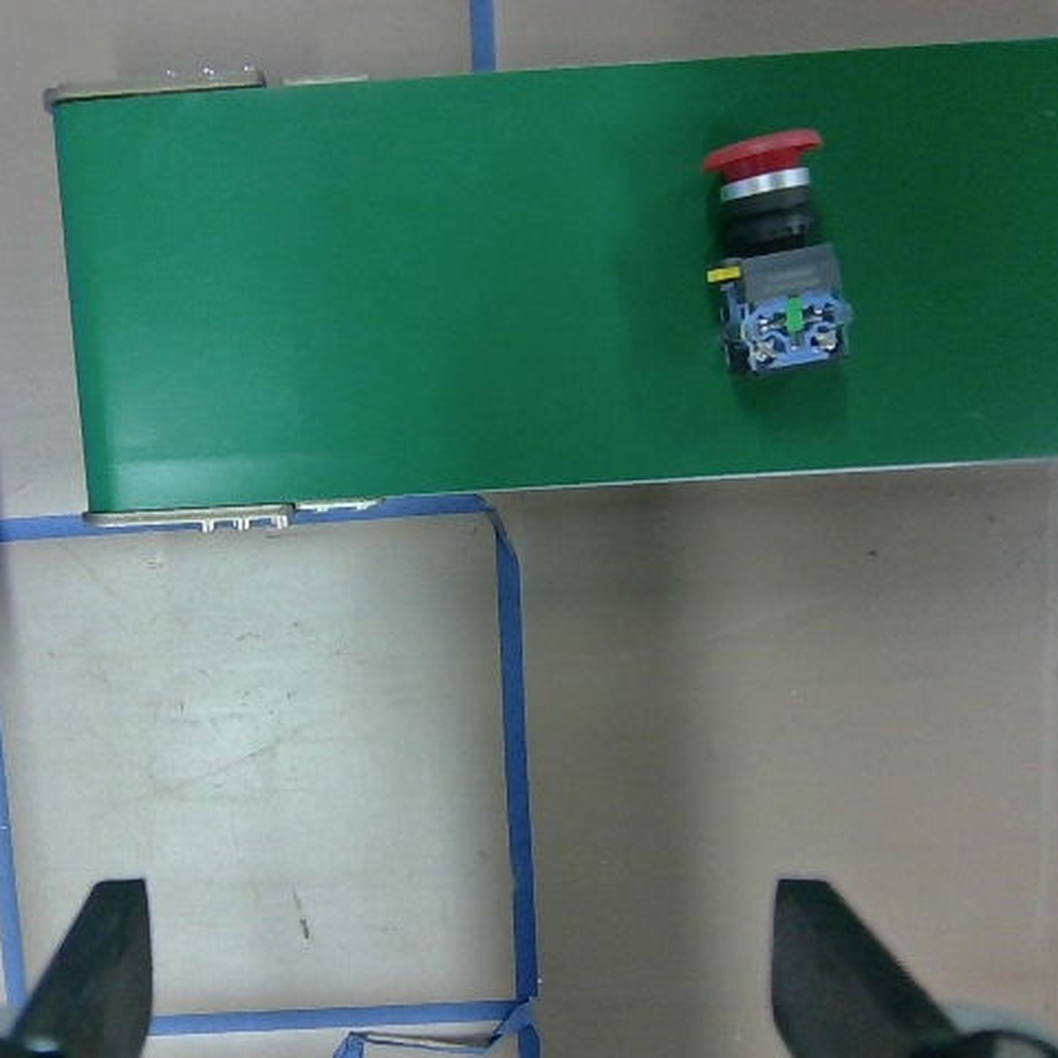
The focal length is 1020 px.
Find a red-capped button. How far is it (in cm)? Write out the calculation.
Position in the image: (774, 153)
Edge pixels: (704, 168), (820, 142)
Size in pixels = sqrt((820 - 704)^2 + (168 - 142)^2) = 119 px
Physical size: about 4.0 cm
Depth = focal length * physical size / size in pixels = 1020 * 4.0 / 119 = 34.3 cm
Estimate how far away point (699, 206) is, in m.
0.373
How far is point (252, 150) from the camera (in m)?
0.372
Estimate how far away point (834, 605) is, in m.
0.456
